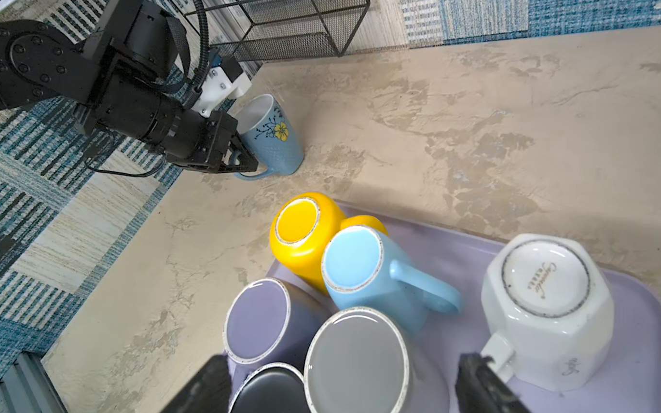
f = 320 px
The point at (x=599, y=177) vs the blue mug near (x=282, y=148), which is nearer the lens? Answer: Should be the point at (x=599, y=177).
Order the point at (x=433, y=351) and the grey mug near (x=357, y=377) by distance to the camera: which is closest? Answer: The grey mug near (x=357, y=377) is closest.
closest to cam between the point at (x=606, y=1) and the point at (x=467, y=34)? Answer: The point at (x=606, y=1) is in front.
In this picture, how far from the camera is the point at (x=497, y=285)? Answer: Around 20.3 centimetres.
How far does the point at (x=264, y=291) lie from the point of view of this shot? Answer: The depth is 31.8 centimetres.
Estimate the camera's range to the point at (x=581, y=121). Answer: Around 35.2 centimetres.
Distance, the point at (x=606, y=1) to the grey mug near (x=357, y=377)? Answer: It comes to 52.9 centimetres.
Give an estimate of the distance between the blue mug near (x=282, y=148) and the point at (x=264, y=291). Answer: Around 23.3 centimetres, point to point.
